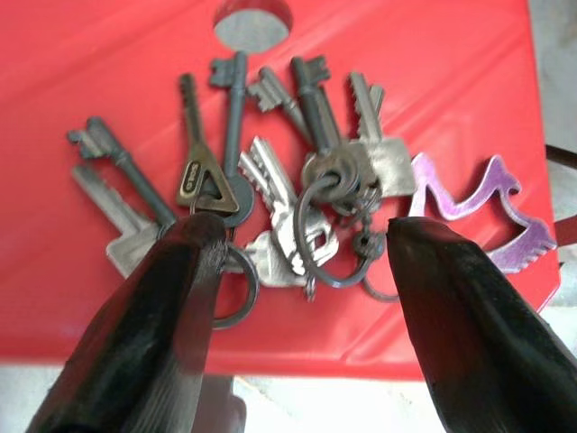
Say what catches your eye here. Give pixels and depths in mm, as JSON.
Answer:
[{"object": "purple shaped key fob", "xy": [476, 205], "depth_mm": 139}]

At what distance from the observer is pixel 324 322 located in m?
0.123

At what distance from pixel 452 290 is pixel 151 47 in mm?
132

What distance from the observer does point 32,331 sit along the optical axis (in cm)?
11.0

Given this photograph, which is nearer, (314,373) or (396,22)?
(314,373)

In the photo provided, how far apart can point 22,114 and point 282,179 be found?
0.092 meters

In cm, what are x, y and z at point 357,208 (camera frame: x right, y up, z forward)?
(2.4, 0.1, 12.2)

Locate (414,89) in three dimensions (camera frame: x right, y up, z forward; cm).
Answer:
(5.3, 5.1, 15.0)

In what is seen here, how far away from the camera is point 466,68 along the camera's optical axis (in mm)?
157

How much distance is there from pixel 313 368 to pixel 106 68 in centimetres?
12.9

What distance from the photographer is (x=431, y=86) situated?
15.2 centimetres

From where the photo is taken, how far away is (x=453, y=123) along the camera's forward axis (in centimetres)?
15.0

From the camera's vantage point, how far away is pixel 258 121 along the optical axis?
0.449 ft

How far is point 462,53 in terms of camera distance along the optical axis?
15.8cm

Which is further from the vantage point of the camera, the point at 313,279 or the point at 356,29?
the point at 356,29

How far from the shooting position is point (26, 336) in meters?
0.110

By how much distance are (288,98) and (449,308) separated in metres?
0.094
